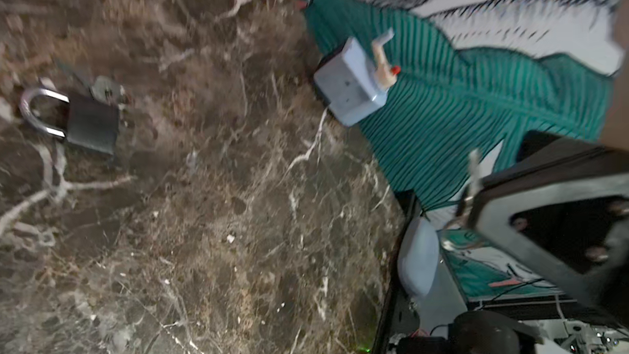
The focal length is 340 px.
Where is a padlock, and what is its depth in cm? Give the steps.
Location: (92, 117)
Edges: (63, 139), (76, 94)
Apparent size = sqrt((76 - 63)^2 + (139 - 94)^2) = 47 px
Physical size ≈ 2.7 cm
Depth = focal length * physical size / apparent size = 340 * 2.7 / 47 = 19.5 cm
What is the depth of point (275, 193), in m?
0.346
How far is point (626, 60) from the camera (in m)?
0.155
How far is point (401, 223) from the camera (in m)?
0.566
